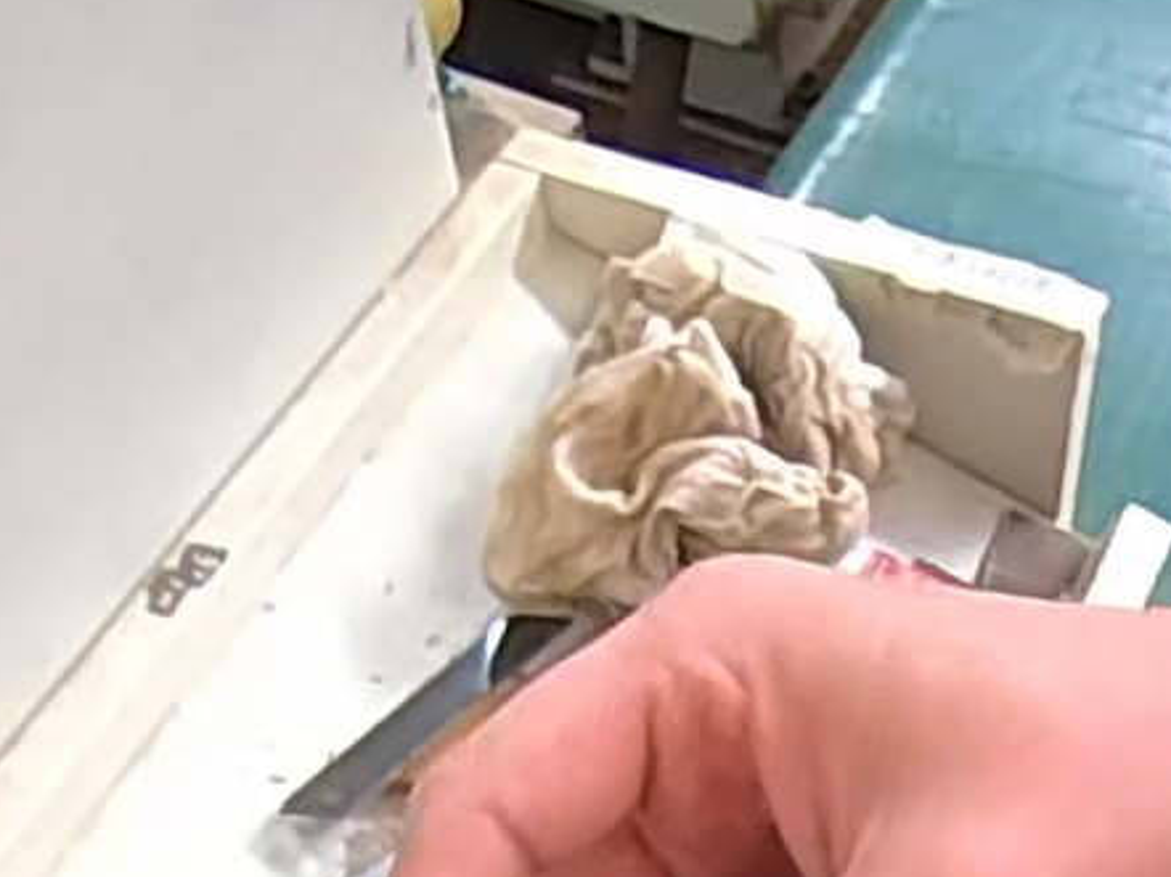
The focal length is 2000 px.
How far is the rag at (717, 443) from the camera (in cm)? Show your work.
Endpoints: (511, 457), (885, 457)
Real size: about 11.0 cm
Size in pixels = 885 - 511 = 374 px
Depth = focal length * real size / size in pixels = 2000 * 11.0 / 374 = 58.8 cm
